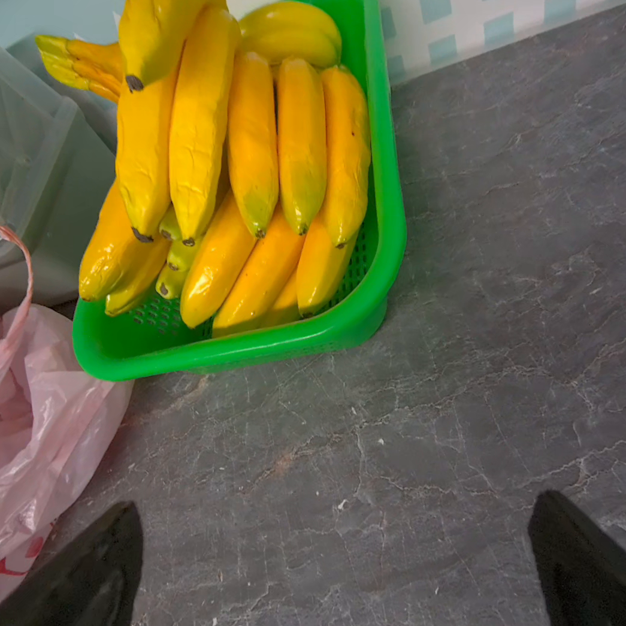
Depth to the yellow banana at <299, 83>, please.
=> 30 cm
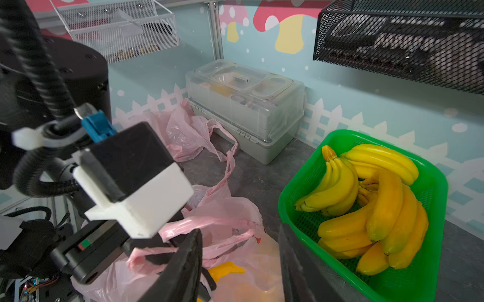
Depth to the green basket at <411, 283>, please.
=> 29 cm
